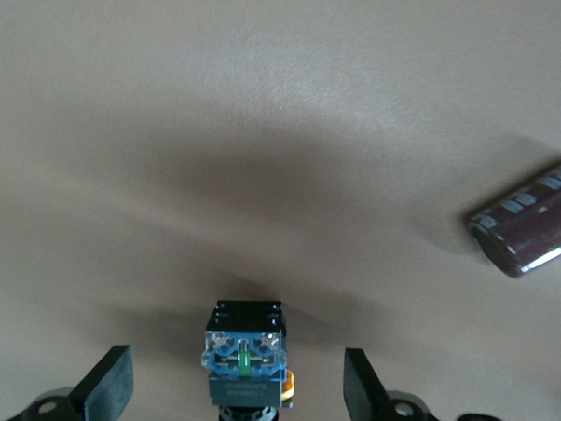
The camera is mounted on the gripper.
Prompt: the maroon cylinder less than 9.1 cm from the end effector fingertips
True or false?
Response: false

